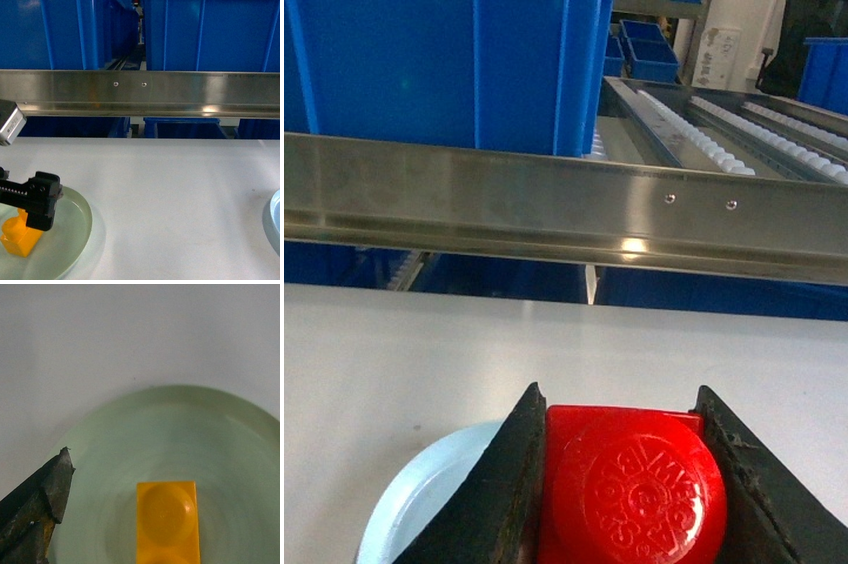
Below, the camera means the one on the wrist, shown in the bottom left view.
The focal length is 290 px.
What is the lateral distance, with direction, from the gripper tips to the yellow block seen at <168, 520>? Best guess: 0.6 centimeters to the left.
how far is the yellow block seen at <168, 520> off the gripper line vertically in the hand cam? Moving 4.6 centimeters down aligns it.
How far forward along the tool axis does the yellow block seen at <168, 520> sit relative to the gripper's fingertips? It's 1.2 centimeters.
